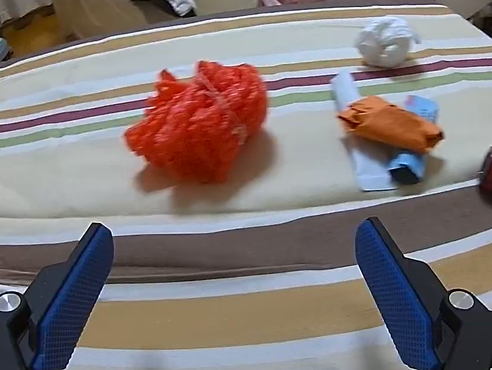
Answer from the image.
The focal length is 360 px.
<question>nearer the camera? the red plastic bag at (197, 123) or the white tissue ball at (386, 41)</question>
<answer>The red plastic bag sits closer.</answer>
<question>I'm curious how wide the red plastic bag at (197, 123) is. A rough figure will do.</question>
<answer>About 0.06 m, judging by the image.</answer>
<question>How much distance separates the camera from the orange paper at (373, 118)? A rough figure will do.</question>
<answer>The camera is 0.18 m from the orange paper at (373, 118).</answer>
